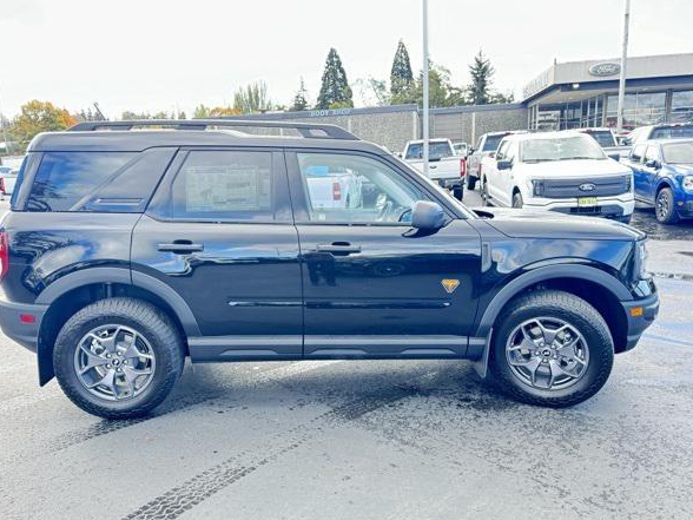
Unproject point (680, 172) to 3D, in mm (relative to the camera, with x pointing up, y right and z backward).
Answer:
(1633, 6262, -10578)

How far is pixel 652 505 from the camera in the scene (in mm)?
2754

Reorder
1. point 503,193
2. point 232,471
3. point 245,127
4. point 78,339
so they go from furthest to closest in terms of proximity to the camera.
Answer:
point 503,193 → point 245,127 → point 78,339 → point 232,471

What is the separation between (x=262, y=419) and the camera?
374 cm

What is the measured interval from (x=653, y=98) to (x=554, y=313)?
37.9 meters

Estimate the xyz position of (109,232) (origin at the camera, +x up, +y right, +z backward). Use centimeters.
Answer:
(18, -156, -361)

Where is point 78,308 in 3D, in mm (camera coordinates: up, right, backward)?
(-341, -1892, -3875)

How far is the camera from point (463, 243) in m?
3.71

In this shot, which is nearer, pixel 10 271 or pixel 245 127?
pixel 10 271

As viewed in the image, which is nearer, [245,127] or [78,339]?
[78,339]

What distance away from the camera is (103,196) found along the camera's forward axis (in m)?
3.69

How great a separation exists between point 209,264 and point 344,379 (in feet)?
4.93

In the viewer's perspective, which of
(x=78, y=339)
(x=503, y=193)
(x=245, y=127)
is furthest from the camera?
(x=503, y=193)

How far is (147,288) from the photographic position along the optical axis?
3.64 meters

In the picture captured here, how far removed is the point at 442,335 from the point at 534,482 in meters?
1.13

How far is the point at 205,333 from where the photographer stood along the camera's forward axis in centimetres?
374

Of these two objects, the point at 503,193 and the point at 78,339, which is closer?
the point at 78,339

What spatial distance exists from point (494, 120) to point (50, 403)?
4222 centimetres

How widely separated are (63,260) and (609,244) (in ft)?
12.0

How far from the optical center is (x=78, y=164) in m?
3.70

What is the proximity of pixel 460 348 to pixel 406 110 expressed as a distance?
32.0 metres

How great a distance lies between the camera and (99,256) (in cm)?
361

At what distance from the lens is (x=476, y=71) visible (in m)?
74.5
